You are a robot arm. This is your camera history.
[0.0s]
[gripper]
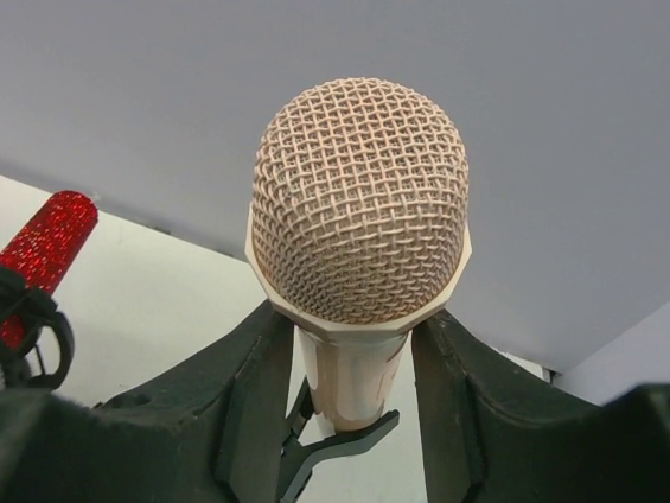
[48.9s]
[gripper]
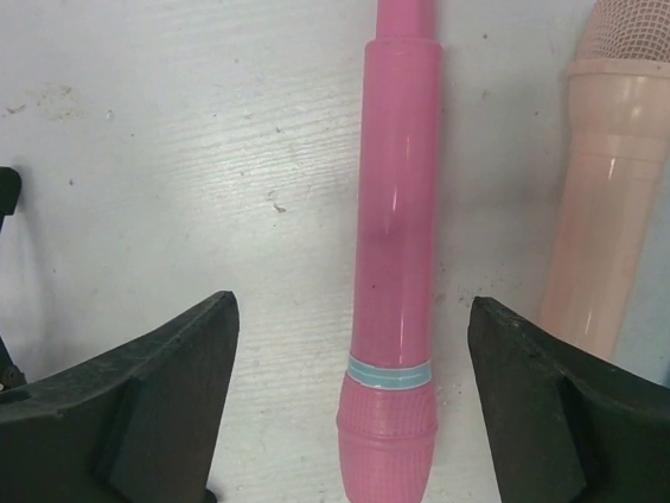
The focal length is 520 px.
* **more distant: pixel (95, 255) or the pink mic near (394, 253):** pixel (95, 255)
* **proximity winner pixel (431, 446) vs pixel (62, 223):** pixel (431, 446)
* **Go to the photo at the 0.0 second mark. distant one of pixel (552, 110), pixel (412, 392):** pixel (412, 392)
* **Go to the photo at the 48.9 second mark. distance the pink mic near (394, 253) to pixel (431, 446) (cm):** 9
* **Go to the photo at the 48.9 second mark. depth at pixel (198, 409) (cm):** 12
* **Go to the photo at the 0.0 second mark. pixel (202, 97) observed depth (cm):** 53
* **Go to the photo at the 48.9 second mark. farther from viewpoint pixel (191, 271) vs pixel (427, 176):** pixel (191, 271)
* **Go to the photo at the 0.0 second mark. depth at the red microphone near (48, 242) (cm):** 35
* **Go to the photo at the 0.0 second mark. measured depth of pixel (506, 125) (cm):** 49
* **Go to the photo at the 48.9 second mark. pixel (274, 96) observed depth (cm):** 24
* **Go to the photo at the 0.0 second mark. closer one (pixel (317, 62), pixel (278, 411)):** pixel (278, 411)
